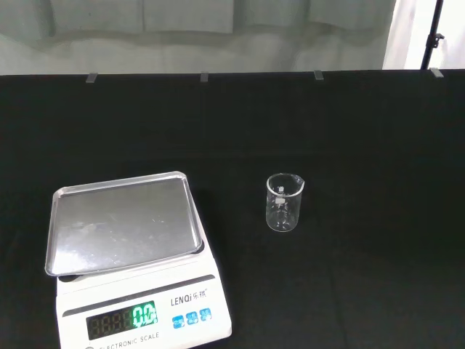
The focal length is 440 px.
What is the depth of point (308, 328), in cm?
55.1
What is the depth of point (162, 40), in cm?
134.2
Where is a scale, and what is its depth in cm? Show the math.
Position in the image: (131, 261)
Opposite edges: (56, 277), (212, 255)
Apparent size = sqrt((212 - 56)^2 + (277 - 255)^2) = 158 px
Physical size: about 18.4 cm
Depth = focal length * physical size / apparent size = 440 * 18.4 / 158 = 51.2 cm
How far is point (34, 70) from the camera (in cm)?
138.0
